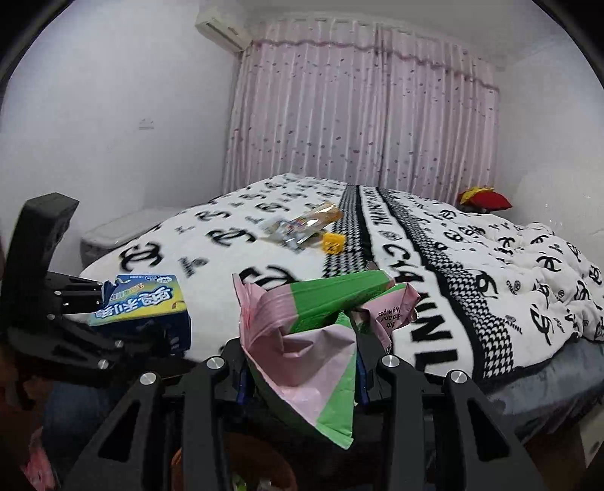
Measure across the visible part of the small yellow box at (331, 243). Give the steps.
Actual size ≈ 4.7 cm
Edges: (321, 242), (344, 245)
Size in pixels = √((344 - 321)² + (245 - 242)²) = 23 px
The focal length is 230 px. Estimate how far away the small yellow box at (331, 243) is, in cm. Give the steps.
Depth = focal length × actual size / size in pixels = 230 × 4.7 / 23 = 47.0 cm
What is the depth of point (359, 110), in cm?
196.5
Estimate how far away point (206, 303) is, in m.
0.295
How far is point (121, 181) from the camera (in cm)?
114.2
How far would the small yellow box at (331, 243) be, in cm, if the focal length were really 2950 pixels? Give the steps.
Depth = focal length × actual size / size in pixels = 2950 × 4.7 / 23 = 602.8 cm
